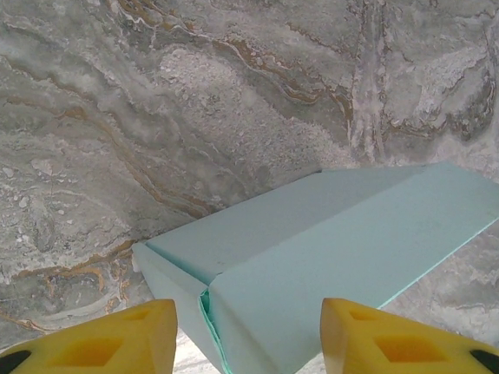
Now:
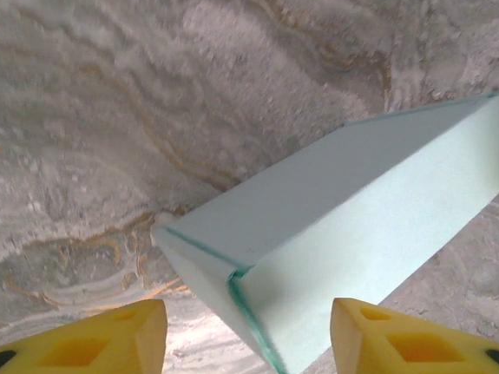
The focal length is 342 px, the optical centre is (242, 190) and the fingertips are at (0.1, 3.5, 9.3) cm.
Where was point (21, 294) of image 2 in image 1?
[10, 322]
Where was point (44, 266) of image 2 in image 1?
[32, 295]
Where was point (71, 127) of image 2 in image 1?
[58, 166]
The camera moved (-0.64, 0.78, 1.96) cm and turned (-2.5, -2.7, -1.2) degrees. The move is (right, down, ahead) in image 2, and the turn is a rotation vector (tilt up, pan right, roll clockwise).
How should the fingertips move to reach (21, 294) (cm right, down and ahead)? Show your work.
In image 1: (10, 322)
Lens distortion: too large to triangulate
Estimated depth ≈ 16.1 cm
Right of the camera ≈ -10.6 cm
Down from the camera ≈ 5.0 cm
From the fingertips = (right, down, depth) - fingertips = (-10.6, 5.0, 16.1) - (0.1, 3.5, 9.3) = (-10.7, 1.5, 6.8) cm
Between the fingers? no
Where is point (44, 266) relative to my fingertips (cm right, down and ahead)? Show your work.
In image 1: (32, 295)
Lens distortion: small, but the shift is too small to rely on once the turn is undone
Estimated depth ≈ 16.5 cm
Right of the camera ≈ -9.7 cm
Down from the camera ≈ 3.7 cm
From the fingertips = (right, down, depth) - fingertips = (-9.7, 3.7, 16.5) - (0.1, 3.5, 9.3) = (-9.8, 0.2, 7.2) cm
Between the fingers? no
